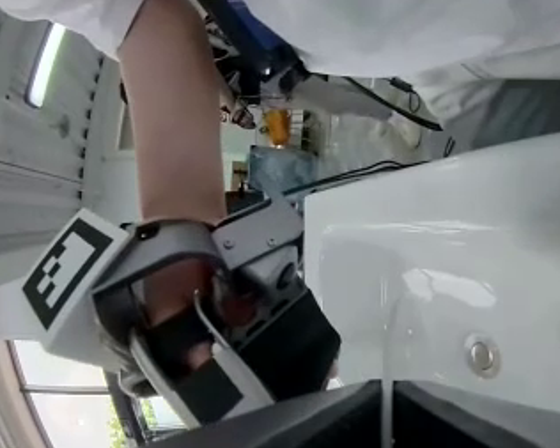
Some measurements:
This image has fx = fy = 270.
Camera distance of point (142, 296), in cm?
12.7cm

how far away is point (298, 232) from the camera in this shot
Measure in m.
0.149m

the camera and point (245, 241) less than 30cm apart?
yes

